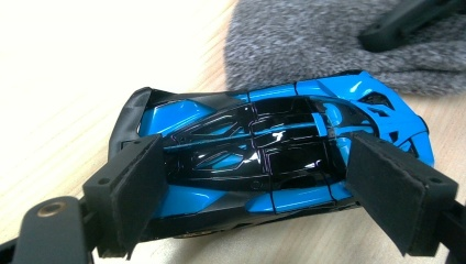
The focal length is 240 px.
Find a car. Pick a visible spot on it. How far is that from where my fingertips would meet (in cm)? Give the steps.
Where the fingertips would meet: pixel (253, 147), depth ≈ 11.4 cm
Car: pixel (256, 143), depth ≈ 9.2 cm
Ahead = object depth − fingertip depth = 9.2 − 11.4 = -2.2 cm
Right of the fingertips ≈ 0.0 cm
Down from the fingertips ≈ -0.3 cm
Straight-line distance = √(ahead² + right² + down²) = √((-2.2)² + 0.0² + (-0.3)²) = 2.2 cm
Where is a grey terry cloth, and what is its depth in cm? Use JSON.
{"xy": [293, 43], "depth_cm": 15.1}
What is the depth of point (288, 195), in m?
0.088
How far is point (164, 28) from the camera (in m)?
0.181
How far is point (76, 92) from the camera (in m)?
0.156
